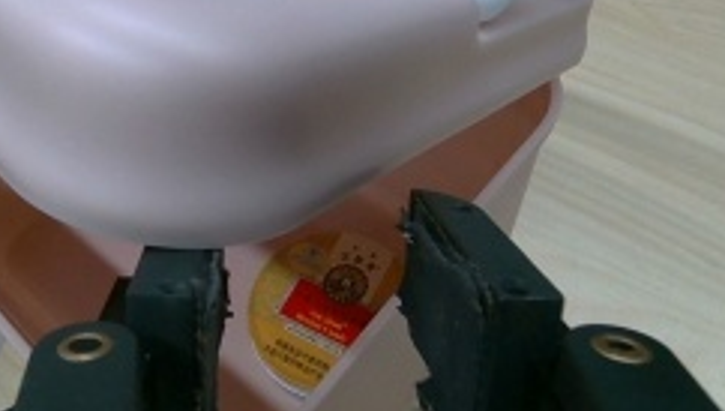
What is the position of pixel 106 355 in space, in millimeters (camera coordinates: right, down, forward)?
(-27, 16, 65)

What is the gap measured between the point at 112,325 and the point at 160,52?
3.1 cm

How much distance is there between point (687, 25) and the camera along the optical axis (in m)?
0.375

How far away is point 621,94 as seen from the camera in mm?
350

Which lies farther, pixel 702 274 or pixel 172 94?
pixel 702 274

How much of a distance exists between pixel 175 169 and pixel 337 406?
0.334 ft

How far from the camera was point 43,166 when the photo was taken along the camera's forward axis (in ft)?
0.252

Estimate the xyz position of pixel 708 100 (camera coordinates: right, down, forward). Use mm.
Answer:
(166, -51, 346)

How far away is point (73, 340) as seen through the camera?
6.7cm

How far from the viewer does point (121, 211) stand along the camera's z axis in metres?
0.076

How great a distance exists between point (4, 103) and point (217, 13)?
0.031 meters

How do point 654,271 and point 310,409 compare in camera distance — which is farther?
point 654,271

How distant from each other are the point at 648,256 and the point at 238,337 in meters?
0.180

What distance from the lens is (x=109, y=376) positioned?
0.204ft

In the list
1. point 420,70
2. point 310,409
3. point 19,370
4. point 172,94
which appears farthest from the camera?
point 19,370

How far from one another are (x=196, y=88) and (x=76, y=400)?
0.035 metres

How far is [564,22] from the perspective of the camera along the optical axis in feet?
0.515

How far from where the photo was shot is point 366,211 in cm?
29.5

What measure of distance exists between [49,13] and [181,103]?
0.066 feet

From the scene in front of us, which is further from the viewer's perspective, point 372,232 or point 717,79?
point 717,79

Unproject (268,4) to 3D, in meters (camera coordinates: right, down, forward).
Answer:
(-0.011, -0.024, 0.078)

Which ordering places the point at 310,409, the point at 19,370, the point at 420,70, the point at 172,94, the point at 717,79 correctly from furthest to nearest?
1. the point at 717,79
2. the point at 19,370
3. the point at 310,409
4. the point at 420,70
5. the point at 172,94

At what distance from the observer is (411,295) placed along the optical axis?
0.097 meters
